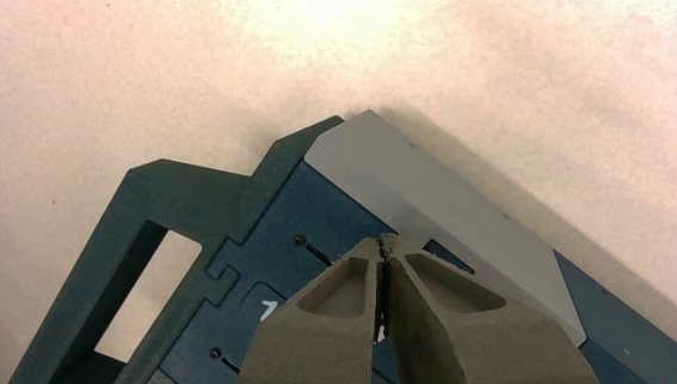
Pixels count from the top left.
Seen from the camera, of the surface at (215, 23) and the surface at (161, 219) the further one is the surface at (215, 23).
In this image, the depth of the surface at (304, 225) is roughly 16.5 centimetres.
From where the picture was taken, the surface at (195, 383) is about 19.1 centimetres away.
